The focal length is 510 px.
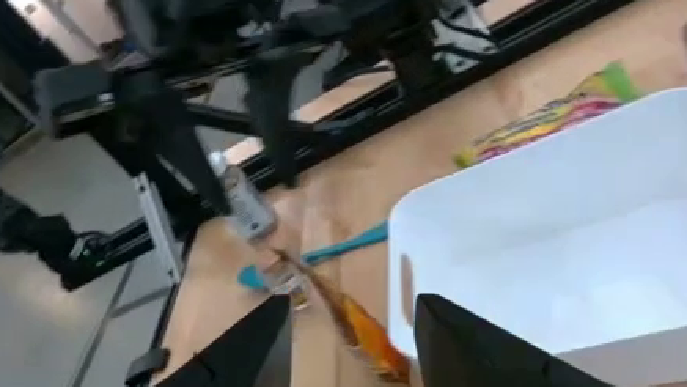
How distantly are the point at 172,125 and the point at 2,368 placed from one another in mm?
3407

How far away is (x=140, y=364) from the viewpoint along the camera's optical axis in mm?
522

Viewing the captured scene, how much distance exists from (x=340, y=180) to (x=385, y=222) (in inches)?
4.75

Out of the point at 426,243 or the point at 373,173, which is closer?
the point at 426,243

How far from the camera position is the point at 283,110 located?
305 millimetres

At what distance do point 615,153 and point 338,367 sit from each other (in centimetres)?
24.4

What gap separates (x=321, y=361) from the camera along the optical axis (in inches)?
15.93

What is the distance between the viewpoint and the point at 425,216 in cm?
37.0

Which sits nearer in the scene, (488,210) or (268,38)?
(268,38)

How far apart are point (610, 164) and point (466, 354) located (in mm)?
306

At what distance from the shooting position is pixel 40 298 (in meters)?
3.29

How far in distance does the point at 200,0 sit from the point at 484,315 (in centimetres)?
26.7

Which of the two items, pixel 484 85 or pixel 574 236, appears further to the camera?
pixel 484 85

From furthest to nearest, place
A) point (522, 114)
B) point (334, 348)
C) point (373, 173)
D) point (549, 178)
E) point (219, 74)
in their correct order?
point (373, 173), point (522, 114), point (334, 348), point (549, 178), point (219, 74)

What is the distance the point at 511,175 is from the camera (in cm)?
35.1

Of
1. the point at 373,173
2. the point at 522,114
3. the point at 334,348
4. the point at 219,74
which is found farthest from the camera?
the point at 373,173

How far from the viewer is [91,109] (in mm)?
250

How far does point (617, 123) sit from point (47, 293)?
3739 mm

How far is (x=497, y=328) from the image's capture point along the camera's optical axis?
0.09 metres

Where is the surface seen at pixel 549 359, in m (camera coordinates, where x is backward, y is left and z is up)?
(-0.074, -0.029, -0.024)

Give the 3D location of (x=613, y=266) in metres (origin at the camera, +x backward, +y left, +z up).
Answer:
(-0.333, -0.171, -0.047)

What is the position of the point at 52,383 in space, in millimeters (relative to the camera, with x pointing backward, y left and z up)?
(-2367, 1464, -951)

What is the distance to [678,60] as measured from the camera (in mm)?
444
